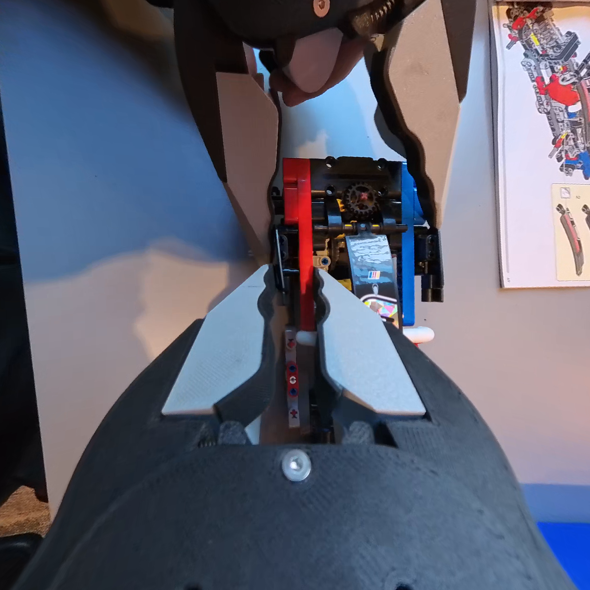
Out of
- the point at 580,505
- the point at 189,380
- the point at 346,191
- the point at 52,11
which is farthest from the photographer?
the point at 580,505

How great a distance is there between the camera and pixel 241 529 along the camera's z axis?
42 millimetres

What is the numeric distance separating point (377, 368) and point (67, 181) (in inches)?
9.33

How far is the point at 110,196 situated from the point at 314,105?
0.559ft

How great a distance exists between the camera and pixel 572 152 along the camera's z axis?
0.216m

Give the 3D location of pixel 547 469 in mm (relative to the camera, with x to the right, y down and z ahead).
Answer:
(214, 148, 210)

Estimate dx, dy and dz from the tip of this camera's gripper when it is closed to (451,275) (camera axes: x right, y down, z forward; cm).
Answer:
(13.0, -0.2, 5.3)

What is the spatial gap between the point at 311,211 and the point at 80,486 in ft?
0.459

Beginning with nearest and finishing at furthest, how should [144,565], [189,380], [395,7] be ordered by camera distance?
[144,565], [189,380], [395,7]

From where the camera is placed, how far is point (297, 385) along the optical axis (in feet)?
0.556

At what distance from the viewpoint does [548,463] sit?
21.0 cm

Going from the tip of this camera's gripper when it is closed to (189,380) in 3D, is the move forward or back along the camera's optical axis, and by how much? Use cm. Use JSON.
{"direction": "back", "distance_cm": 8.2}

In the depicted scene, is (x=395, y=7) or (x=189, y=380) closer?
(x=189, y=380)

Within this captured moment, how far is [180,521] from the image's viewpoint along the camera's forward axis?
42mm

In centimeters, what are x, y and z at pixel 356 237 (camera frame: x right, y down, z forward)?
(3.5, -3.2, 13.9)

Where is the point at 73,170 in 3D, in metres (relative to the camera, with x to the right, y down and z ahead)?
(-0.158, -0.089, 0.177)

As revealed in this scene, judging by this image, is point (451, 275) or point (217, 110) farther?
point (451, 275)

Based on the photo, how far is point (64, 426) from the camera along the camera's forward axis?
0.567 ft

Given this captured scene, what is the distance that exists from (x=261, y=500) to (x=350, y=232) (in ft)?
0.426

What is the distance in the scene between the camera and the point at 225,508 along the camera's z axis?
4.4 cm

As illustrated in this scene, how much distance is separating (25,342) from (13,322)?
2.0 cm

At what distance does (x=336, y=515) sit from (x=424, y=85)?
15.0 centimetres

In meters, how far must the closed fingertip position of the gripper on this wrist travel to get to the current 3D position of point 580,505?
0.318

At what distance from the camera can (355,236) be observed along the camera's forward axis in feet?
0.456

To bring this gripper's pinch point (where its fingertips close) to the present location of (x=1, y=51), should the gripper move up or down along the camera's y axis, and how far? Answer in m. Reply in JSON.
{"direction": "up", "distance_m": 0.156}

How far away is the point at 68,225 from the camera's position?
17.6 centimetres

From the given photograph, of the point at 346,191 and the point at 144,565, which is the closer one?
the point at 144,565
